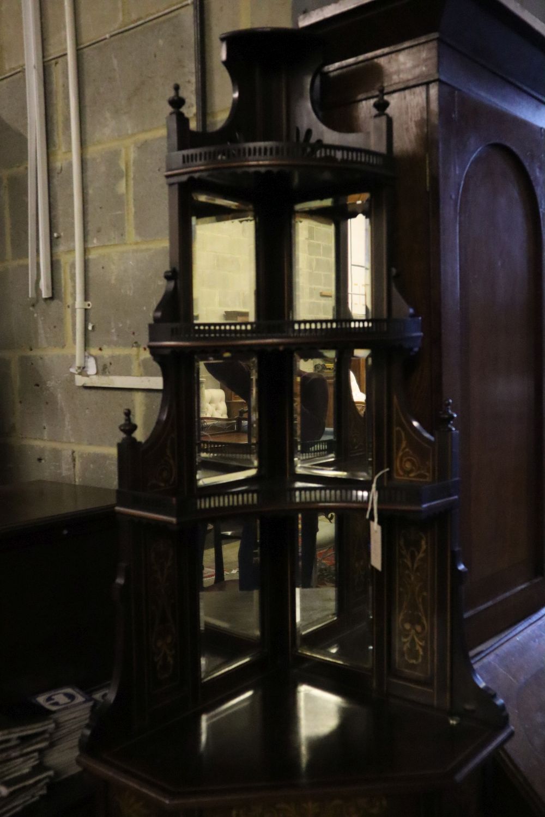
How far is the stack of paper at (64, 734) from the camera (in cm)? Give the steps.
Edge pixels: (61, 687), (75, 774)
Real size ≈ 21.2 cm
Apparent size = √((75 − 61)² + (774 − 687)²) = 88 px
Focal length ≈ 820 px
Depth = focal length × real size / apparent size = 820 × 21.2 / 88 = 197.5 cm
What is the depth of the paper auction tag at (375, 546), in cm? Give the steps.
Edge pixels: (375, 522), (375, 569)
Real size ≈ 9.4 cm
Apparent size = 569 − 522 = 47 px
Depth = focal length × real size / apparent size = 820 × 9.4 / 47 = 164.0 cm
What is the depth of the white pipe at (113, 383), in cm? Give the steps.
Edge pixels: (75, 381), (162, 384)
Real size ≈ 25.6 cm
Apparent size = √((162 − 75)² + (384 − 381)²) = 87 px
Depth = focal length × real size / apparent size = 820 × 25.6 / 87 = 241.3 cm
